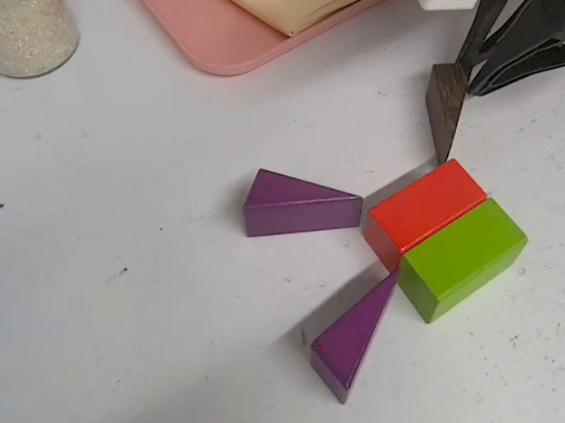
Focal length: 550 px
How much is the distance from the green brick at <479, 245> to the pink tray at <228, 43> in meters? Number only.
0.218
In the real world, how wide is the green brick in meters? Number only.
0.033
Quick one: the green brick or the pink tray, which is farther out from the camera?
pink tray
